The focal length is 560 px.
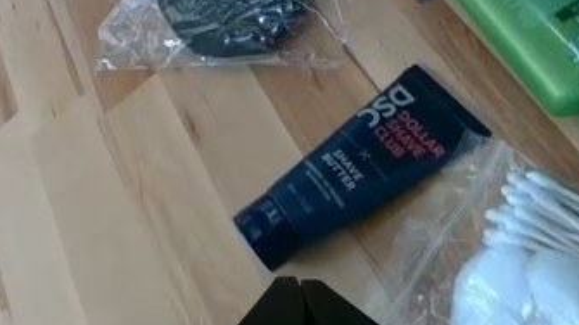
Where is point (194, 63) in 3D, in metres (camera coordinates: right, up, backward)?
(-0.050, 0.051, -0.296)

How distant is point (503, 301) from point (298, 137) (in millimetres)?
114

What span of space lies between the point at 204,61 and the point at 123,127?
57 millimetres

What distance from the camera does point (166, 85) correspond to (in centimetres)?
29.9

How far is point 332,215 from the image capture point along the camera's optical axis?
0.220m

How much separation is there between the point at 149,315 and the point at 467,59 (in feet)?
0.589

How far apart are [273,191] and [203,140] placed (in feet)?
0.216

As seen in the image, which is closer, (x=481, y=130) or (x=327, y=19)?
(x=481, y=130)

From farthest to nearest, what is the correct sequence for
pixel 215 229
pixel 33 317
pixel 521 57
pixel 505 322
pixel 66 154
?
1. pixel 66 154
2. pixel 33 317
3. pixel 215 229
4. pixel 521 57
5. pixel 505 322

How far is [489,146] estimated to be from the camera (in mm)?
223

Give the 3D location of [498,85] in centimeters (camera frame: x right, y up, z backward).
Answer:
(8.3, 3.0, -23.3)

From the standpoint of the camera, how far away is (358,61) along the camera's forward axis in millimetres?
261

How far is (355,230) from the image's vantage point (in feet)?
0.758

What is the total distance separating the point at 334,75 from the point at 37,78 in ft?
0.630

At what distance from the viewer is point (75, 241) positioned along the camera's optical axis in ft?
0.937

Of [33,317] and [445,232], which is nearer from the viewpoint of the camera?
[445,232]

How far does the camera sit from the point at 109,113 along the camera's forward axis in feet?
1.009

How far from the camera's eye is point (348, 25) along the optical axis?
269mm

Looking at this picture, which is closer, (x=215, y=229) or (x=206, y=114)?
(x=215, y=229)

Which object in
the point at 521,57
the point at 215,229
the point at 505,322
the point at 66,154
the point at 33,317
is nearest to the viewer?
the point at 505,322

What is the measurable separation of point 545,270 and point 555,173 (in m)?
0.043

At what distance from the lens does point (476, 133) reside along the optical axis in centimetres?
22.6

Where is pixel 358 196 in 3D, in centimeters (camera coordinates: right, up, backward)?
(2.6, -1.3, -22.1)
